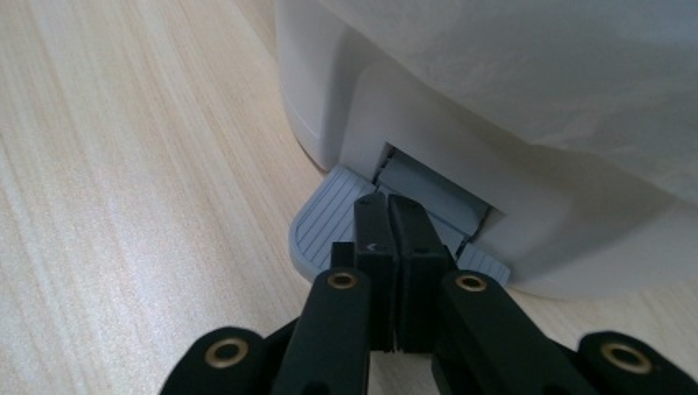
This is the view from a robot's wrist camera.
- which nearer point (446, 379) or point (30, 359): point (446, 379)
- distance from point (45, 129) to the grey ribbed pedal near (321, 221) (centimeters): 10.5
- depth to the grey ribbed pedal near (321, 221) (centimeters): 11.3
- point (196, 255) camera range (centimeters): 11.3
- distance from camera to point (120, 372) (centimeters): 9.5
